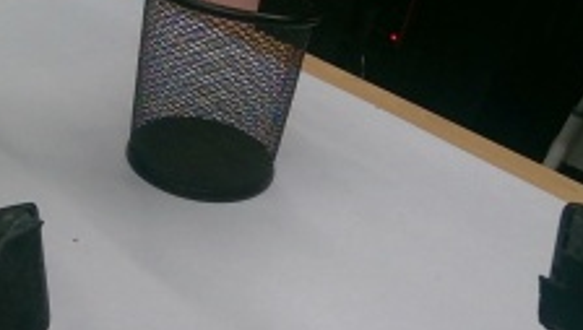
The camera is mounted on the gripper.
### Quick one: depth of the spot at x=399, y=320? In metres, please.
around 0.245 meters

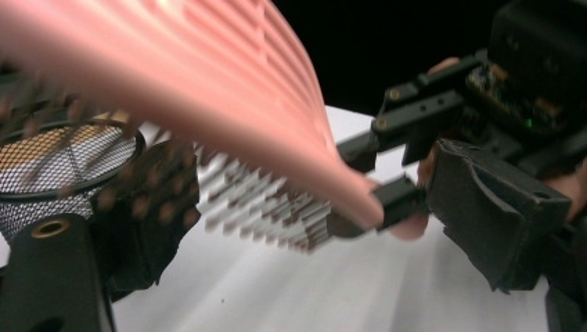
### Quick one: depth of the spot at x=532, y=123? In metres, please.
around 0.134 meters

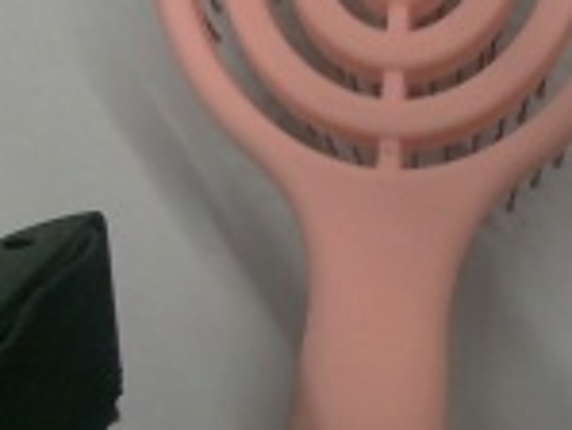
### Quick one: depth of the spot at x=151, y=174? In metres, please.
around 0.144 meters

